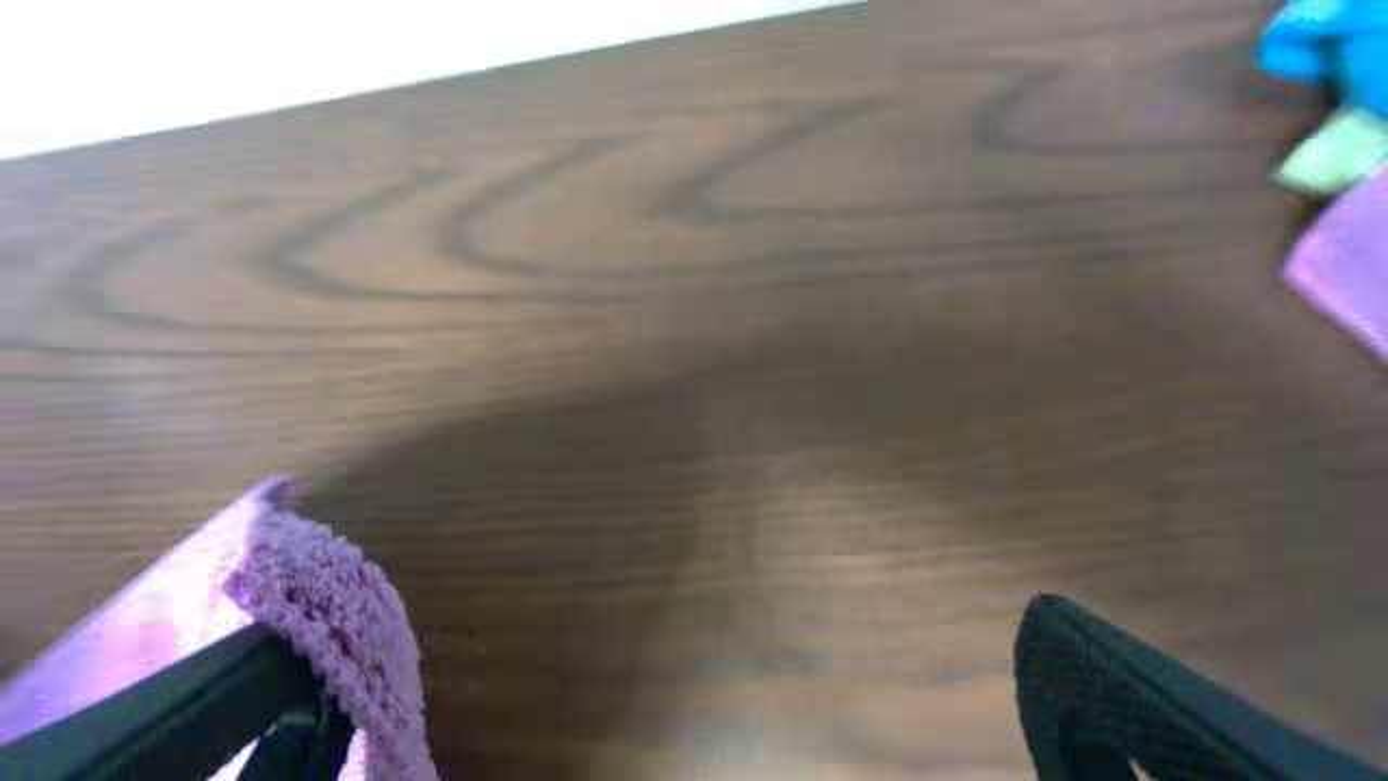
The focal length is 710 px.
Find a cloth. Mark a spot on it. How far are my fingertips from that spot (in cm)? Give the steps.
Where the fingertips would meet: at (686, 646), depth ≈ 9.5 cm
Cloth: at (1337, 159), depth ≈ 24.4 cm
Forward = object depth - fingertip depth = 24.4 - 9.5 = 14.9 cm
Right of the fingertips ≈ 22.7 cm
Down from the fingertips ≈ -11.5 cm
Total distance = sqrt(forward^2 + right^2 + down^2) = sqrt(14.9^2 + 22.7^2 + (-11.5)^2) = 29.5 cm
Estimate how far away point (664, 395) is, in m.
0.28
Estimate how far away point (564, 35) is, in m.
0.35
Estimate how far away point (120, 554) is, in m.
0.30
